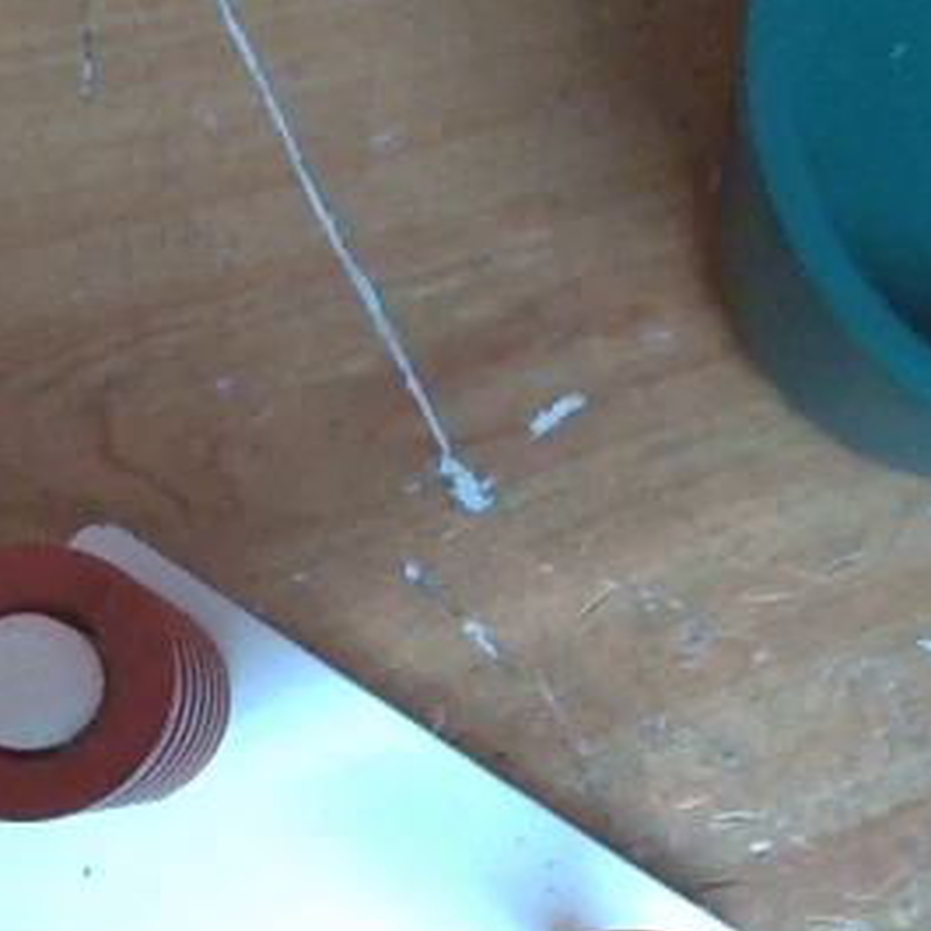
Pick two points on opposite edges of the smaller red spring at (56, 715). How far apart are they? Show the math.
True size ≈ 2.8 cm
Opposite edges: (56, 547), (56, 817)
Size in pixels = 817 - 547 = 270 px
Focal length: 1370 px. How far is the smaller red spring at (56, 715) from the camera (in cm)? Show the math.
Depth = focal length * true size / size in pixels = 1370 * 2.8 / 270 = 14.2 cm
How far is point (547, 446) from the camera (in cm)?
22.3
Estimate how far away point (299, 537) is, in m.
0.215
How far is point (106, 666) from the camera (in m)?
0.143
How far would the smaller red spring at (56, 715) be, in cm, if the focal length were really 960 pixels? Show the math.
Depth = focal length * true size / size in pixels = 960 * 2.8 / 270 = 10.0 cm
